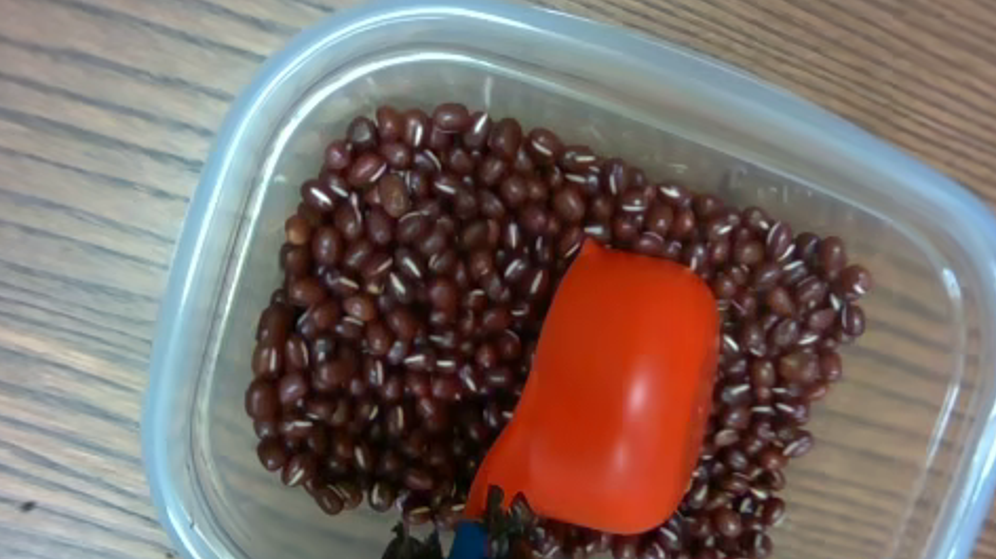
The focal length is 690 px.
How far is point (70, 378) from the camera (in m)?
0.177
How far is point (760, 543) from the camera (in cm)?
17.3
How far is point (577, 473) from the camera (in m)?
0.132
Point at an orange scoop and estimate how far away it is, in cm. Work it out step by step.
Position in the image: (594, 454)
Edges: (565, 519), (676, 264)
Size in the image = √((676 − 565)² + (519 − 264)²) = 278 px
Real size ≈ 5.6 cm
Distance = focal length × real size / size in the image = 690 × 5.6 / 278 = 13.9 cm
